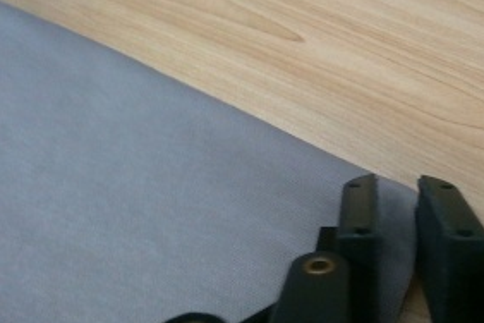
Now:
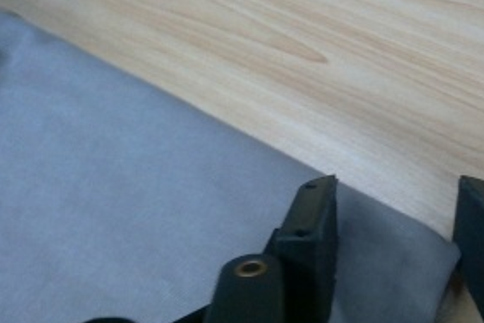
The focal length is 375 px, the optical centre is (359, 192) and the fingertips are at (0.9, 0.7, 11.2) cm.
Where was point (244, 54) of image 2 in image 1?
[221, 32]
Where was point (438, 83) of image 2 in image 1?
[408, 61]
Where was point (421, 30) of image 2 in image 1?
[391, 13]
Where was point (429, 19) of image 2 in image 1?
[399, 4]
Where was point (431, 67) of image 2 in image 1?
[402, 47]
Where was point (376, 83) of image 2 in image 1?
[351, 60]
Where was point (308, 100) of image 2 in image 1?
[286, 75]
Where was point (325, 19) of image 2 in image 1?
[299, 2]
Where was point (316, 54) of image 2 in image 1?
[292, 33]
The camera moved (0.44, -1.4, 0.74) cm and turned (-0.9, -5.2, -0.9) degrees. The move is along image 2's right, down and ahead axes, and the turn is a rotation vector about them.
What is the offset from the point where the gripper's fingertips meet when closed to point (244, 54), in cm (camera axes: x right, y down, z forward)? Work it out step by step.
Same point in image 1: (221, 32)
Lens distortion: small
Corrected for the turn = (221, 32) rotated by (0.9, 5.2, 0.9) degrees = (260, 28)
Disparity in y = 28 - 54 = -26 px
Pixels from centre = 28 - 192 = -164 px
Depth = (focal length × move down - pixels from centre × move ahead) / disparity = (375 × (-1.4) - (-164) × 0.74) / (-26) = (-525 - (-121.36)) / (-26) = -403.64 / (-26) = 15.5 cm
Right of the camera = (x - centre x) × depth / focal length = (244 - 359) × 15.5 / 375 = -4.8 cm
Down from the camera = (y - centre y) × depth / focal length = (54 - 192) × 15.5 / 375 = -5.7 cm
Offset = (right, down, depth) - fingertips = (-4.8, -5.7, 15.5) - (0.9, 0.7, 11.2) = (-5.7, -6.4, 4.3) cm
Between the fingers? no
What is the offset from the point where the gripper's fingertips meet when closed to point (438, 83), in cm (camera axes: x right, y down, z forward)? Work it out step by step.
Same point in image 1: (408, 61)
Lens distortion: small
Corrected for the turn = (408, 61) rotated by (0.9, 5.2, 0.9) degrees = (446, 53)
Disparity in y = 53 - 83 = -30 px
Pixels from centre = 53 - 192 = -139 px
Depth = (focal length × move down - pixels from centre × move ahead) / disparity = (375 × (-1.4) - (-139) × 0.74) / (-30) = (-525 - (-102.86)) / (-30) = -422.14 / (-30) = 14.1 cm
Right of the camera = (x - centre x) × depth / focal length = (438 - 359) × 14.1 / 375 = 3.0 cm
Down from the camera = (y - centre y) × depth / focal length = (83 - 192) × 14.1 / 375 = -4.1 cm
Offset = (right, down, depth) - fingertips = (3.0, -4.1, 14.1) - (0.9, 0.7, 11.2) = (2.1, -4.8, 2.9) cm
Between the fingers? no
